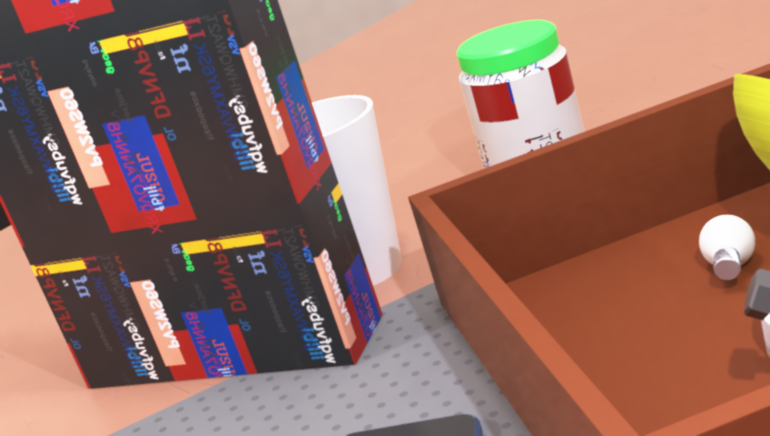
Input: Which of the jar near x=518, y=90 or the bulb near x=726, y=244 is the shorter distance from the camera?
Output: the bulb
Input: Next, the distance between point x=460, y=201 and the jar near x=518, y=90. In inches, please. A rough figure will do.
Output: 5 in
Input: What is the depth value of point x=176, y=292? In inches, please. A rough figure will do.
Output: 25 in
Input: Not the pixel distance, the real one: how far is point x=112, y=332 from the bulb near x=726, y=244? In inches, please. A rough figure will do.
Output: 15 in
Input: distance from camera to point x=112, y=332? In inches, please. A rough figure will do.
Output: 26 in
Input: State how much farther from the camera point x=459, y=165 is than point x=134, y=194. In inches, please. A rough figure will do.
Output: 10 in
Input: From the camera, how far is point x=717, y=235? In inches, please. A rough figure will do.
Output: 23 in
Input: How far does point x=460, y=201 lie from the point of view of this shot? In inches, please. A rough figure will do.
Output: 25 in
